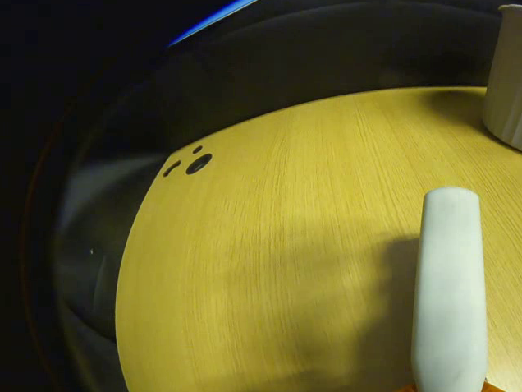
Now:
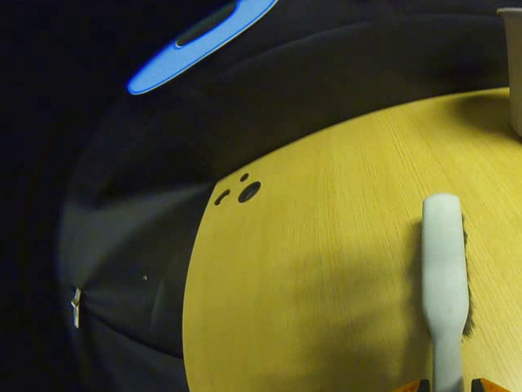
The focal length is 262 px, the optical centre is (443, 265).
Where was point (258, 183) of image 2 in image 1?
[209, 156]
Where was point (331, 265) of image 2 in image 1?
[273, 244]
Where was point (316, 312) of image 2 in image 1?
[250, 298]
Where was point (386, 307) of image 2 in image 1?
[329, 295]
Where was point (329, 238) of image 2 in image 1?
[274, 216]
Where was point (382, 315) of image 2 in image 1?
[325, 305]
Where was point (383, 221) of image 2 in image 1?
[335, 201]
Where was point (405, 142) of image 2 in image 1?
[369, 126]
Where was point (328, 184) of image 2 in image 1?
[282, 160]
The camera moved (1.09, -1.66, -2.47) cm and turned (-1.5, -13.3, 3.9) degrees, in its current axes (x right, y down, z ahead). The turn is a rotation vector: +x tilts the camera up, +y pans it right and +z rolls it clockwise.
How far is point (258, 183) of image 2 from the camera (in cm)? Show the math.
Same point in image 1: (209, 156)
Lens distortion: too large to triangulate
Estimated depth ≈ 32.9 cm
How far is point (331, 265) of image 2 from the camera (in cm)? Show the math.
Same point in image 1: (273, 244)
Lens distortion: too large to triangulate
Estimated depth ≈ 24.4 cm
